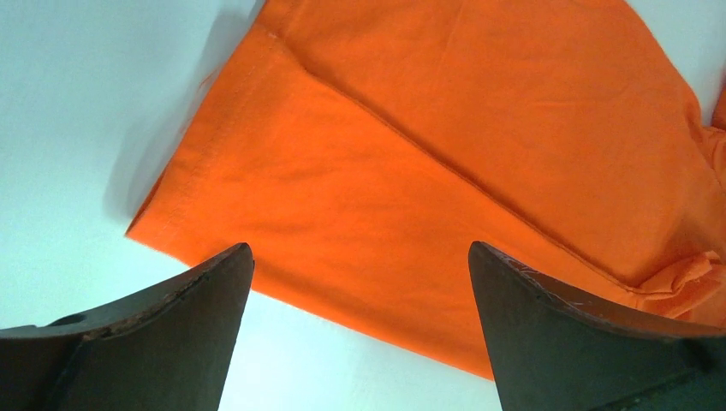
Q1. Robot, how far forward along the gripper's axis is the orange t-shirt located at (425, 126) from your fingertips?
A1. 0.113 meters

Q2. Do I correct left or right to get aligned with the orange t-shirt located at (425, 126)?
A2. Right

